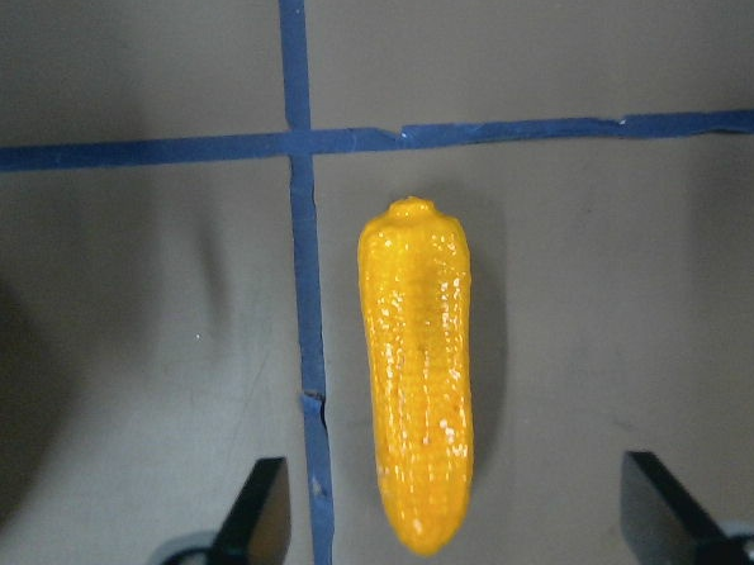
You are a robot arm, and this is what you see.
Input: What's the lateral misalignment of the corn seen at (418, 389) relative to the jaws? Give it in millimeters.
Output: left by 9 millimeters
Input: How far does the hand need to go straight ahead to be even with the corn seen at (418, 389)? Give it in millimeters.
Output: 49 millimeters
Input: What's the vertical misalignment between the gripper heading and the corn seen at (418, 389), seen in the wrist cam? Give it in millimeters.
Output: up by 9 millimeters
